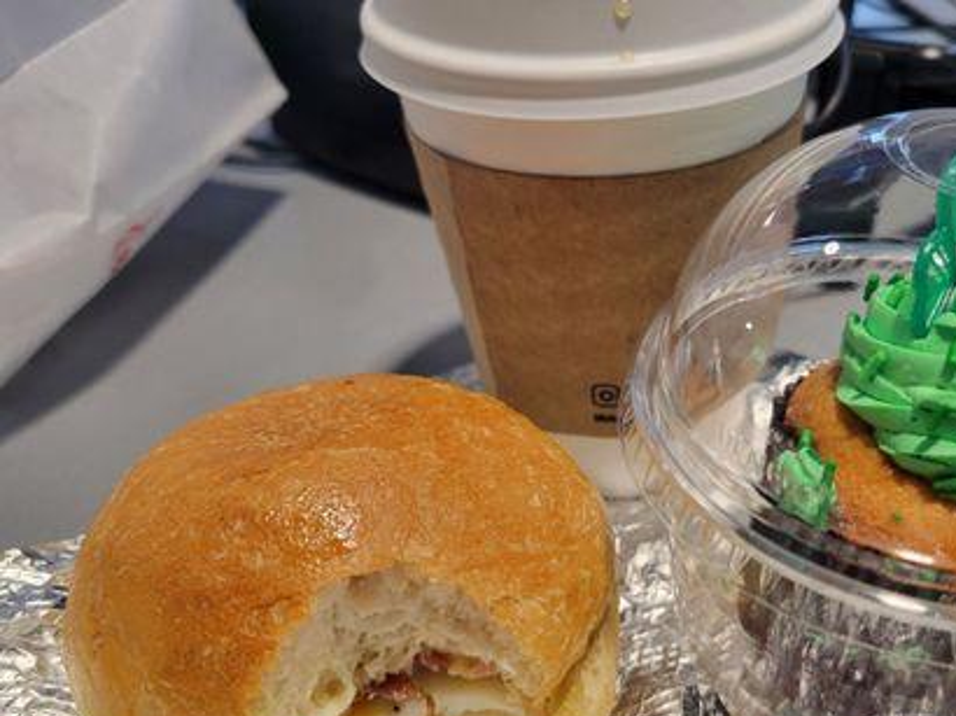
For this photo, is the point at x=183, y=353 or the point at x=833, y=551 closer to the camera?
the point at x=833, y=551
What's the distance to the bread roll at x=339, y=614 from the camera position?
11.7 inches.
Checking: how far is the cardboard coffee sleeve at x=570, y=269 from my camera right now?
Approximately 13.7 inches.
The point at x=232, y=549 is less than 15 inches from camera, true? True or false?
True
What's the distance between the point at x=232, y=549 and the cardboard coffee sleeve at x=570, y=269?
Around 3.8 inches, point to point.
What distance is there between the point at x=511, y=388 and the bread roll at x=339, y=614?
Approximately 3.8 inches.
